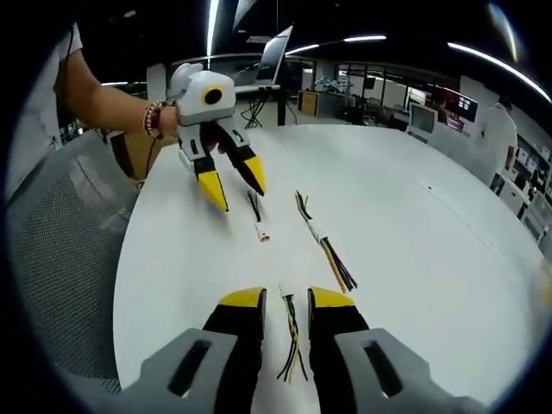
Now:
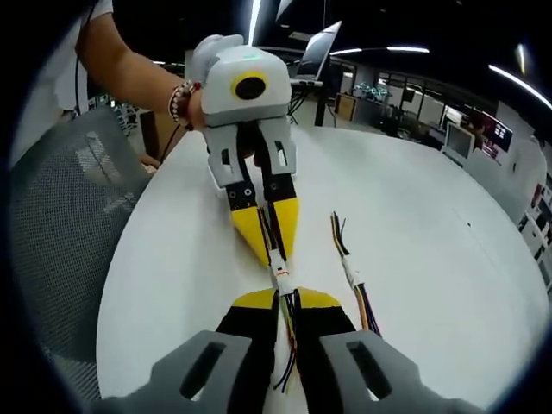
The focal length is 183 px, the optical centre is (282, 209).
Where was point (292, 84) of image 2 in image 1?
[249, 92]
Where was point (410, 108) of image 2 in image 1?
[373, 94]
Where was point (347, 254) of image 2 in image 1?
[310, 218]
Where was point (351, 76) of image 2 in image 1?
[311, 72]
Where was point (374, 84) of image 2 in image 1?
[335, 77]
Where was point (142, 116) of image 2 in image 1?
[113, 140]
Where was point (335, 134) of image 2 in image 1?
[298, 130]
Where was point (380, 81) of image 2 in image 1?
[341, 73]
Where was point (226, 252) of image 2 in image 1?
[214, 232]
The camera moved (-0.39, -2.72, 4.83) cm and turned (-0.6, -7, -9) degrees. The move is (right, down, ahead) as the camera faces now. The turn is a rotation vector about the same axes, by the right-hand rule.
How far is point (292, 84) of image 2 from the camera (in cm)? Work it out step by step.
Match in image 1: (249, 92)
Lens distortion: too large to triangulate
Estimated depth ~ 45.3 cm
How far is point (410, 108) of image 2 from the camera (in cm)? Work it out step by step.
Match in image 1: (373, 94)
Lens distortion: too large to triangulate
Estimated depth ~ 345.6 cm
